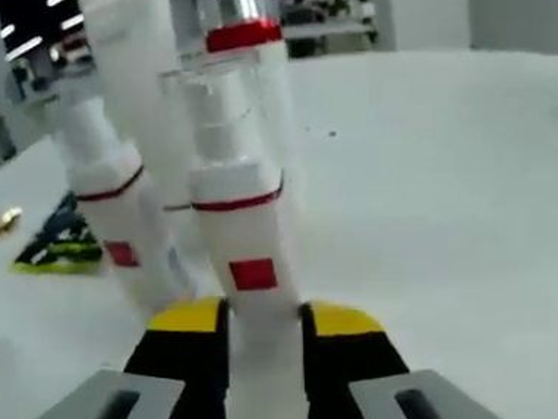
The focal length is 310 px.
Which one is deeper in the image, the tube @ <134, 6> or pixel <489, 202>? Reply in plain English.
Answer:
Farther: pixel <489, 202>
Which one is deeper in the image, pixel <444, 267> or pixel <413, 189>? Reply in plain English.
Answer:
Farther: pixel <413, 189>
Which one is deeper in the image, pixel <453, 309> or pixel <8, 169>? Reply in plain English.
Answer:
Farther: pixel <8, 169>
